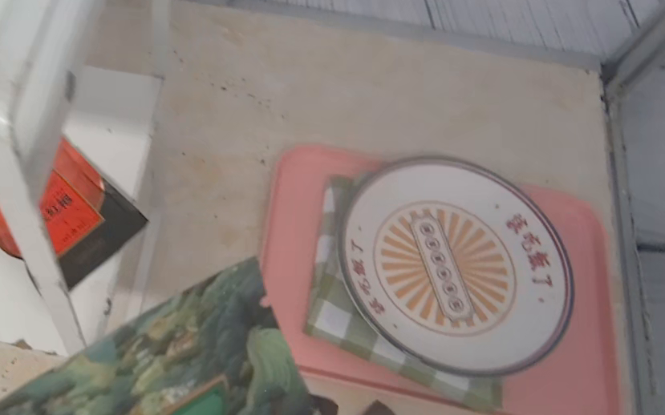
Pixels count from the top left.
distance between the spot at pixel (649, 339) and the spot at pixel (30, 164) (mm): 591
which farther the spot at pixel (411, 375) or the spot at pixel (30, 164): spot at pixel (411, 375)
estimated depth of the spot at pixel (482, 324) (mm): 508
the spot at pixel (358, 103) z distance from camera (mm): 614
